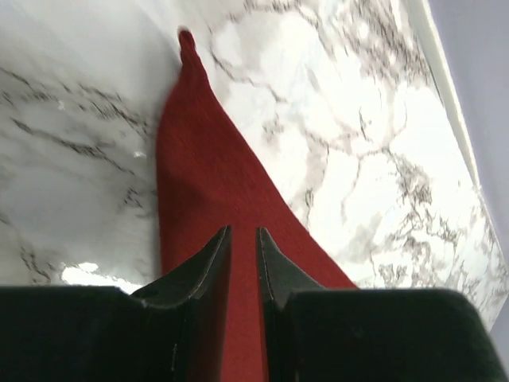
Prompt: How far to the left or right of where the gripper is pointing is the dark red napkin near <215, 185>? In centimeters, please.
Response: left by 1.7 centimeters

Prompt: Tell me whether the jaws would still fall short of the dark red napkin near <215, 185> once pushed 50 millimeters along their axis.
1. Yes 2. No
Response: 2

